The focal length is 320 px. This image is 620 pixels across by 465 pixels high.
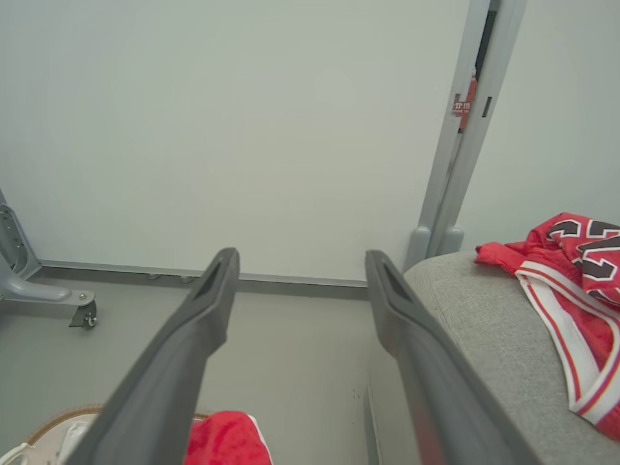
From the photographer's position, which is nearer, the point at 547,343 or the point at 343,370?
the point at 547,343

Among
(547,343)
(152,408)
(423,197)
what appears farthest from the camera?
(423,197)

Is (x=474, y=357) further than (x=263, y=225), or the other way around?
(x=263, y=225)

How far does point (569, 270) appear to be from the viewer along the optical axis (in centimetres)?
31.4

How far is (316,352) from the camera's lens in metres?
0.697

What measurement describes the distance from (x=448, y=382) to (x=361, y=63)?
610 mm

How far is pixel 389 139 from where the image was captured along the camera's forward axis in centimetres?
63.5

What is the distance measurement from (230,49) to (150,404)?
63.2cm

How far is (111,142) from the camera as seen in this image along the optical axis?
651mm

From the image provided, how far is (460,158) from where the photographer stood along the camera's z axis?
0.648 metres

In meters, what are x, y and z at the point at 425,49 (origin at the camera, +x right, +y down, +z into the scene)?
(0.195, -0.310, 0.563)

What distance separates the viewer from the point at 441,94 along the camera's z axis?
59.5 centimetres

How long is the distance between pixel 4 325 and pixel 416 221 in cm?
104.0

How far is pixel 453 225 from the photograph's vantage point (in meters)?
0.715

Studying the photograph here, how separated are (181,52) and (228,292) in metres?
0.620

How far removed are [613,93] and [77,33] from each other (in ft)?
3.163

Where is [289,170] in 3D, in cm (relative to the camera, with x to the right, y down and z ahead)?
(-4.3, -13.0, 66.8)

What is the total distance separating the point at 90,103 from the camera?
614 mm

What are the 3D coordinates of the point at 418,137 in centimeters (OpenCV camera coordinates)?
(20.7, -18.1, 63.1)

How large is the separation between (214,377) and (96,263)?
1.552 ft

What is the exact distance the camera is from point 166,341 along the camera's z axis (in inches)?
2.80

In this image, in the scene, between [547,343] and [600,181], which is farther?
[600,181]

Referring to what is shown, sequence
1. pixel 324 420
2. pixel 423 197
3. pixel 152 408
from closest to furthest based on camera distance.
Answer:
pixel 152 408 → pixel 324 420 → pixel 423 197
